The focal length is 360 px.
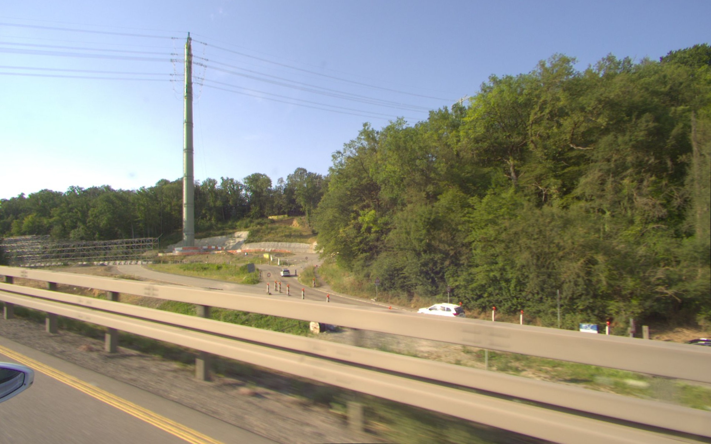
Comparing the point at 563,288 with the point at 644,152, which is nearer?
the point at 563,288

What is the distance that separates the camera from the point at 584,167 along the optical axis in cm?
4652

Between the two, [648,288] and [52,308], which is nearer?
[52,308]

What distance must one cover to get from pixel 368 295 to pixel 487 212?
1903cm

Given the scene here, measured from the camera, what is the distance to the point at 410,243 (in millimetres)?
44334

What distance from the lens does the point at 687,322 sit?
27.4 m

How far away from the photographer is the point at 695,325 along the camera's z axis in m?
27.1

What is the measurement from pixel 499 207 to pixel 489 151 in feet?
133

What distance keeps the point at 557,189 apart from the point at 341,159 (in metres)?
31.2

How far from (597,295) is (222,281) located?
5644 centimetres

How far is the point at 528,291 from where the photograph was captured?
3062 centimetres

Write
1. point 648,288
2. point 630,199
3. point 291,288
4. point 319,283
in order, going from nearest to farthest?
point 648,288
point 630,199
point 291,288
point 319,283

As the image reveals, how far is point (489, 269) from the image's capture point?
3404 cm

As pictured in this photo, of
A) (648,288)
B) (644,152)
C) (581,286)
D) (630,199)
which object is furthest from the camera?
(630,199)

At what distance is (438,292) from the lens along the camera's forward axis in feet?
130

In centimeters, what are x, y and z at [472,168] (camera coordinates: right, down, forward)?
(1613, -800, 5039)

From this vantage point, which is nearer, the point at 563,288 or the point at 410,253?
the point at 563,288

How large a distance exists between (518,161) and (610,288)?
26.6 metres

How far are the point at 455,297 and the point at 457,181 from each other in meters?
18.1

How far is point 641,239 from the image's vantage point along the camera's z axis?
3555 cm

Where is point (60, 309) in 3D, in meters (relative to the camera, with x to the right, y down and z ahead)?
(-4.22, 1.11, 5.19)

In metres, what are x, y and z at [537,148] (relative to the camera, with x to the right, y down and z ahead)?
(22.07, -9.44, 44.24)

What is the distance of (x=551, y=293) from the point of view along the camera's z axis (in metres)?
30.7
